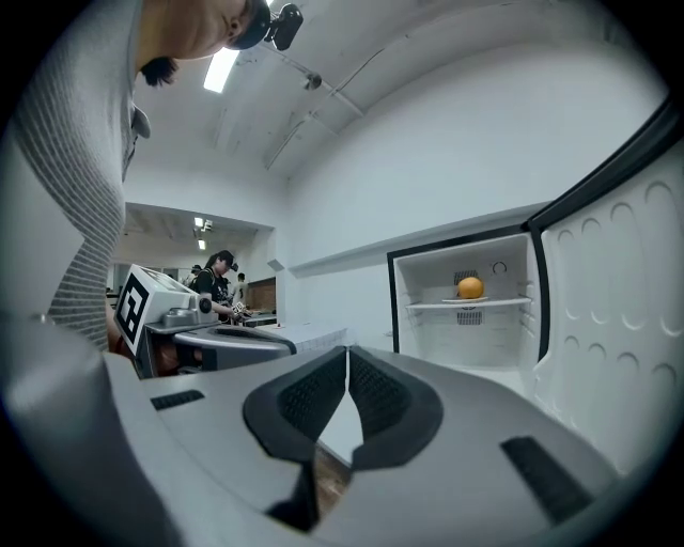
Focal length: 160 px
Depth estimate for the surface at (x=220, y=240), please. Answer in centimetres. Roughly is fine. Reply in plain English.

The surface at (x=220, y=240) has a depth from the camera of 469 centimetres.

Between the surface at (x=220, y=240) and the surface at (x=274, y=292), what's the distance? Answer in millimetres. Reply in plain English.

The surface at (x=220, y=240) and the surface at (x=274, y=292) are 3581 millimetres apart.

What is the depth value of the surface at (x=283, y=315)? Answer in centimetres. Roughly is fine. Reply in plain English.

The surface at (x=283, y=315) lies at roughly 226 centimetres from the camera.

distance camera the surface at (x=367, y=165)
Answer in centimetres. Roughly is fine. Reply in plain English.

The surface at (x=367, y=165) lies at roughly 136 centimetres from the camera.

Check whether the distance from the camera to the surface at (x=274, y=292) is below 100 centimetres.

no

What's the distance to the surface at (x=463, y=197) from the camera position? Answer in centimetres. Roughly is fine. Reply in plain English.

The surface at (x=463, y=197) appears at a camera distance of 82 centimetres.

